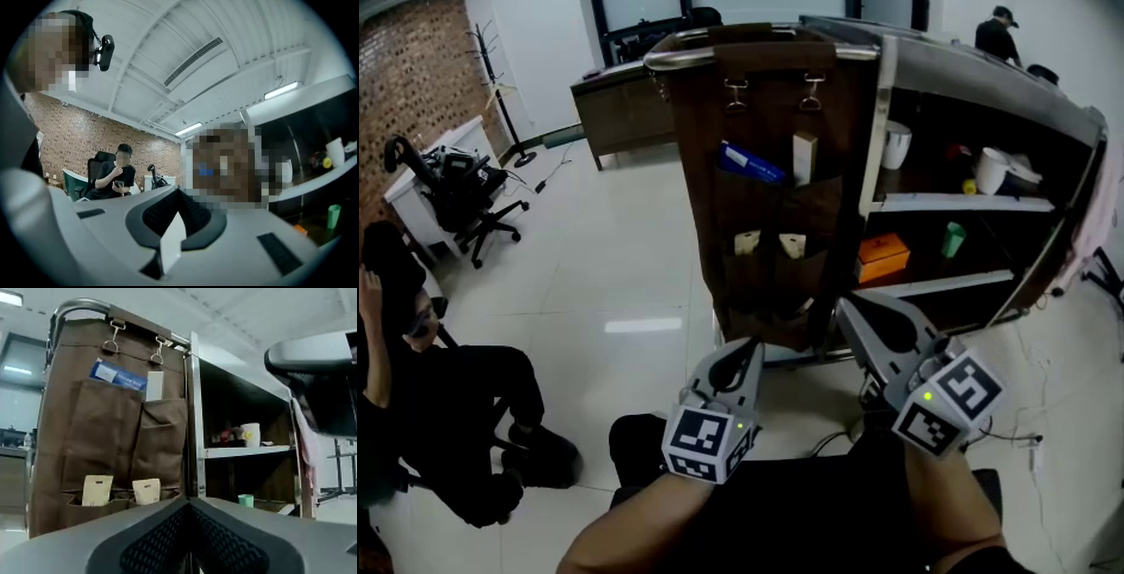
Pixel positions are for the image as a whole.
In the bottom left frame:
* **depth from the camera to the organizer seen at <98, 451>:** 282 mm
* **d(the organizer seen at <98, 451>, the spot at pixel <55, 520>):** 141 mm
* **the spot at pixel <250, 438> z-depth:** 624 mm
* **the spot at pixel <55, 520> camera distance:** 259 mm
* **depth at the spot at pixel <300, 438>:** 808 mm
